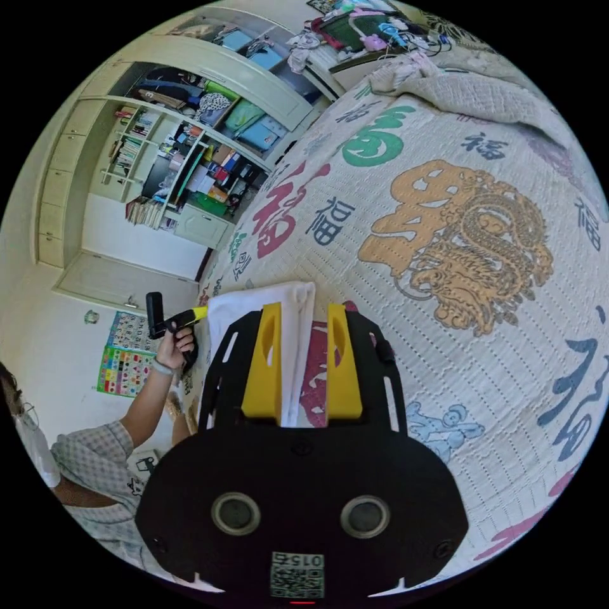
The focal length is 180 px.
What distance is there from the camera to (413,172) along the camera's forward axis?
0.134 metres

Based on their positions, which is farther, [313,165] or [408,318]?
[313,165]

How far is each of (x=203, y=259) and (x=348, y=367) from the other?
278.2 centimetres

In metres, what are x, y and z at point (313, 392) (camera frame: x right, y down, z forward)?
(0.009, 0.084, 0.163)

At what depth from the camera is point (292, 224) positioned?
249mm

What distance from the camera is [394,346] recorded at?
121 mm

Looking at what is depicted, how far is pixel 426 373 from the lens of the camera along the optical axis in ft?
0.328

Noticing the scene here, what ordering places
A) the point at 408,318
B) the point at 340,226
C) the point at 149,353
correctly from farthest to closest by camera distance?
the point at 149,353, the point at 340,226, the point at 408,318

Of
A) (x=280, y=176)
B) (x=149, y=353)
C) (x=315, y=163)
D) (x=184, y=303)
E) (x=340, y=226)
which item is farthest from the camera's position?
(x=184, y=303)

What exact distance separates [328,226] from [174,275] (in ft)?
9.280

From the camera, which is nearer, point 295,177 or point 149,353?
point 295,177

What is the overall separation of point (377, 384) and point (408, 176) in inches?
7.88

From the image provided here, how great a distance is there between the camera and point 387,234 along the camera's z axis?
14.6 centimetres

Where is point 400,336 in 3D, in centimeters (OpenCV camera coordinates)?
(7.2, 2.2, 12.0)

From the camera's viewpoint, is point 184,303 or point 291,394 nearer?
point 291,394

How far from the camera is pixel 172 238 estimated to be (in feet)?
6.098

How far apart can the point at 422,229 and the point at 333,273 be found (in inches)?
3.77

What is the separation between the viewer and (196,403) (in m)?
0.445

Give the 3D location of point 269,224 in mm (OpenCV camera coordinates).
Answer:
(-62, -152, 305)

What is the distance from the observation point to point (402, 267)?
5.16 inches

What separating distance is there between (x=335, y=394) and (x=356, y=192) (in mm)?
212

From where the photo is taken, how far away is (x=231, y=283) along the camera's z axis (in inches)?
14.04

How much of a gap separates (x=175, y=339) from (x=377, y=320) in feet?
1.595
